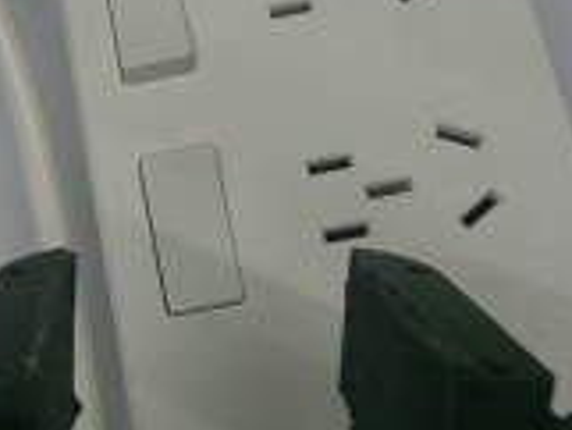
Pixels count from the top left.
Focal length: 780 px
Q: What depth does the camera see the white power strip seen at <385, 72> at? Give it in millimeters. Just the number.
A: 147
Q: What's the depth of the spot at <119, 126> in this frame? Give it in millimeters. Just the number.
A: 140
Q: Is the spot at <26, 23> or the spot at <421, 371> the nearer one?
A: spot at <421, 371>
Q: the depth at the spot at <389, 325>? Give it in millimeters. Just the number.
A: 88
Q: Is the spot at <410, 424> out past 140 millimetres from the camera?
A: No.
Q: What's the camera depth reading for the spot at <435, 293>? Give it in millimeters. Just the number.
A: 89
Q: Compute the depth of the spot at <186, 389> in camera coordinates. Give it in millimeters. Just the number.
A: 128
